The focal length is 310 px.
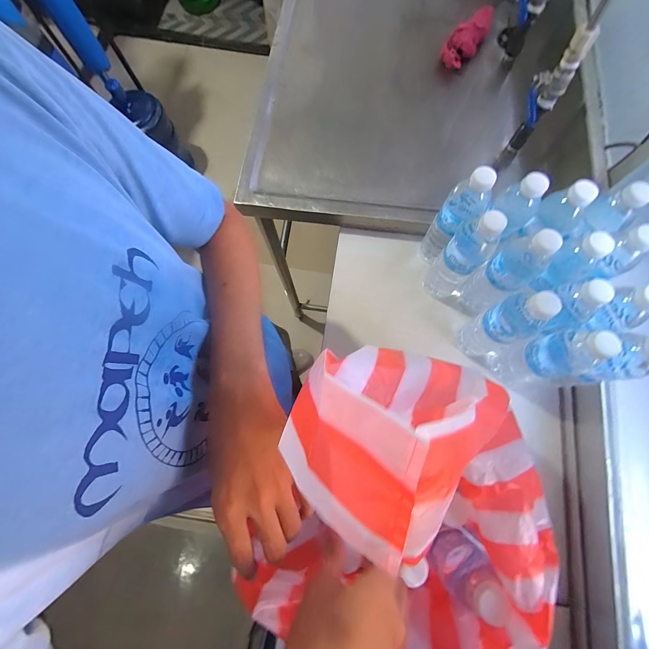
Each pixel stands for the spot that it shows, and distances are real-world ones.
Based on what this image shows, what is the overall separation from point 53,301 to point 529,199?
0.54 meters

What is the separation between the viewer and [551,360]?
40.7 cm

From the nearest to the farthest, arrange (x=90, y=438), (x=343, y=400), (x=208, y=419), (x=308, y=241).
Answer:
(x=343, y=400) < (x=90, y=438) < (x=208, y=419) < (x=308, y=241)

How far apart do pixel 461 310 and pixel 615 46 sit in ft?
2.83

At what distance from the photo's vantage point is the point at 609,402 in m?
0.44

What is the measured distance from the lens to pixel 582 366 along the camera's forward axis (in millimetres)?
389

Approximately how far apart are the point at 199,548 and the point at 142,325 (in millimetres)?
1381

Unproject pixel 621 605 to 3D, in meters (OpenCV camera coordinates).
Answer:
(0.388, 0.367, 0.400)

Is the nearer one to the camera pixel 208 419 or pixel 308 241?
pixel 208 419

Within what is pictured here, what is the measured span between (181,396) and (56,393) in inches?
3.97

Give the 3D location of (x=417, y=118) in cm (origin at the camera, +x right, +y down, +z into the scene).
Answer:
(29.4, -64.9, 96.1)

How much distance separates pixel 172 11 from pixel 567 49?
2.55 metres

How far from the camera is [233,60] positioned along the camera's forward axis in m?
1.82

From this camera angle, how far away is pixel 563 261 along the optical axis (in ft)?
1.53

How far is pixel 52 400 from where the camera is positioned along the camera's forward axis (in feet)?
0.54

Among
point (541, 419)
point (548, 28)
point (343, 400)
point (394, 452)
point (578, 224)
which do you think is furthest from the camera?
point (548, 28)

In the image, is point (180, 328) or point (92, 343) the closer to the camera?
point (92, 343)

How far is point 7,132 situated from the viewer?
16.7cm

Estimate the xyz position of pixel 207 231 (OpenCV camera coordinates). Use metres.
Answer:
(-0.128, -0.101, 0.333)

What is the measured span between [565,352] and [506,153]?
0.45 metres

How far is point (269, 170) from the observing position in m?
0.64

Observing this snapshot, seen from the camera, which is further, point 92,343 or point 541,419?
point 541,419

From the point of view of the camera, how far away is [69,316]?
17.3cm
